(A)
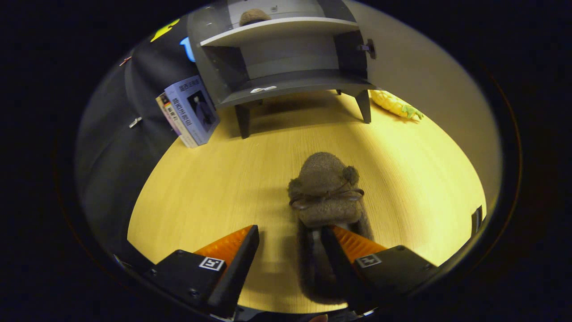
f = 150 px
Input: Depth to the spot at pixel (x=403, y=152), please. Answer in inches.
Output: 10.4
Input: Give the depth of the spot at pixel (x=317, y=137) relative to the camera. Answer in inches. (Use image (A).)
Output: 13.4
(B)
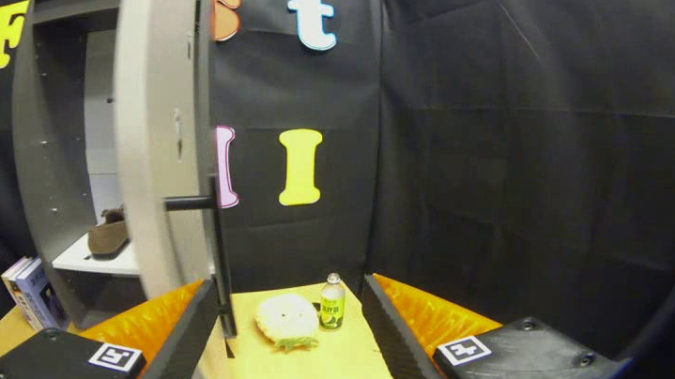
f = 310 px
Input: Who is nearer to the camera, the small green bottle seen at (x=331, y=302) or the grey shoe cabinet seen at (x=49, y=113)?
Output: grey shoe cabinet
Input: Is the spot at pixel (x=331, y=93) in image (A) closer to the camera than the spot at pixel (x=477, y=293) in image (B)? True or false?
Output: True
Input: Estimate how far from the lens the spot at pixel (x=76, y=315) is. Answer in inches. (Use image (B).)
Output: 17.9
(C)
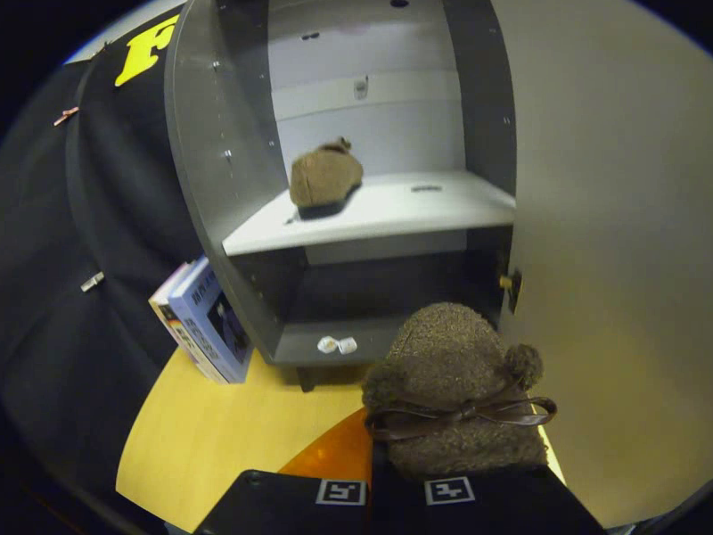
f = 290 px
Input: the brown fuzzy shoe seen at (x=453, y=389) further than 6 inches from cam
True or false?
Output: False
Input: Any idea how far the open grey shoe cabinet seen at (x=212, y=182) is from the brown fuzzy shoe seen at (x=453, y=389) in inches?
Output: 13.9
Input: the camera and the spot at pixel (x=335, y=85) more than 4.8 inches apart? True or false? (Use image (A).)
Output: True
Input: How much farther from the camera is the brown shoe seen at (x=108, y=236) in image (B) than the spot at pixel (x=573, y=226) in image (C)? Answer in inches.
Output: 12.2
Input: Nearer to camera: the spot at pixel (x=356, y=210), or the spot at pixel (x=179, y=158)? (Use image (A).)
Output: spot at pixel (x=356, y=210)
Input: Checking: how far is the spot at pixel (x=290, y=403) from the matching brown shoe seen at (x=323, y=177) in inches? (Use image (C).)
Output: 16.8
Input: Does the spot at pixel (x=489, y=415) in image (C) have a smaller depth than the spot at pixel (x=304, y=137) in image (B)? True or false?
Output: True
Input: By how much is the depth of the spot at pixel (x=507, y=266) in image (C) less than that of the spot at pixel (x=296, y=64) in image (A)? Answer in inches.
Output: 3.3
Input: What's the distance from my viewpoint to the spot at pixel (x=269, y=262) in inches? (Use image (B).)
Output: 46.5
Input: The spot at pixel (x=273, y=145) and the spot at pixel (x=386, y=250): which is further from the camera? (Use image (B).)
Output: spot at pixel (x=386, y=250)
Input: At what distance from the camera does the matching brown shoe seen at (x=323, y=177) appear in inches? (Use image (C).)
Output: 12.9
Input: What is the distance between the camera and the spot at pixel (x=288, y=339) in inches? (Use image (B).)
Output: 27.5
